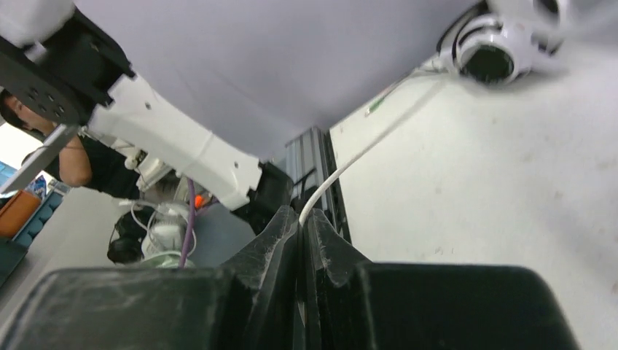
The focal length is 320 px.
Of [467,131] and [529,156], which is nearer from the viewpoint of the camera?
[529,156]

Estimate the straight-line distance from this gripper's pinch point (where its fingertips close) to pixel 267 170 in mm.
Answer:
291

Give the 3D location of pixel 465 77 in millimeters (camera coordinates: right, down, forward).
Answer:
(252, -154, 500)

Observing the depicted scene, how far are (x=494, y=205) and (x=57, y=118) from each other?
0.474 metres

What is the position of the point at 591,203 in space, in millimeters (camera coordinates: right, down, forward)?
(267, 27, 292)

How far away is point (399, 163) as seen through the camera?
0.487 m

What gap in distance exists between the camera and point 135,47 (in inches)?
23.28

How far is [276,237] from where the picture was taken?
10.1cm

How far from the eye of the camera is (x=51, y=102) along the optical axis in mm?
304

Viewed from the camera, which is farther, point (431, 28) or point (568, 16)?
point (431, 28)

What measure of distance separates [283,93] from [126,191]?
1153mm

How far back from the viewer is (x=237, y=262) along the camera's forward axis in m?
0.080

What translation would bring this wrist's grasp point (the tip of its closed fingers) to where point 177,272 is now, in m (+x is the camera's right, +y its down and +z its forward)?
(-0.011, -0.008, -0.116)

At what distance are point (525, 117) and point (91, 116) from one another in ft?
1.632

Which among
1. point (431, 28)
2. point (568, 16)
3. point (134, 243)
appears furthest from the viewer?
point (134, 243)

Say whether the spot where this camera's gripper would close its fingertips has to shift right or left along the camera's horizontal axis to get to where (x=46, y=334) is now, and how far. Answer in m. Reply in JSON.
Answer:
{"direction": "left", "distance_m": 0.022}

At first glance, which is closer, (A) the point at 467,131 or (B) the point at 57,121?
(B) the point at 57,121

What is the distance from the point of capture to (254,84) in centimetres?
65.2

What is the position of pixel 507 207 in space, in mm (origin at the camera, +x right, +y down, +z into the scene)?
(218, 36, 340)

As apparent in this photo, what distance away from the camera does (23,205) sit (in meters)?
2.050

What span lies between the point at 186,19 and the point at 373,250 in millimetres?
508

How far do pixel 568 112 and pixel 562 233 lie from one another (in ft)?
0.501

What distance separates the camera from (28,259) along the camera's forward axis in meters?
1.791

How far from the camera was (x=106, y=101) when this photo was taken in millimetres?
317

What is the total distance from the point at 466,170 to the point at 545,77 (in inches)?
6.26

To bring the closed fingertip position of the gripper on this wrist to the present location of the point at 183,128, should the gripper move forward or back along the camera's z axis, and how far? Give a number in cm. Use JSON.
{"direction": "forward", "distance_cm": 22.0}

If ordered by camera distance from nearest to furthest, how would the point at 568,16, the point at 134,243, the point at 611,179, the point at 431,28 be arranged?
the point at 611,179 → the point at 568,16 → the point at 431,28 → the point at 134,243
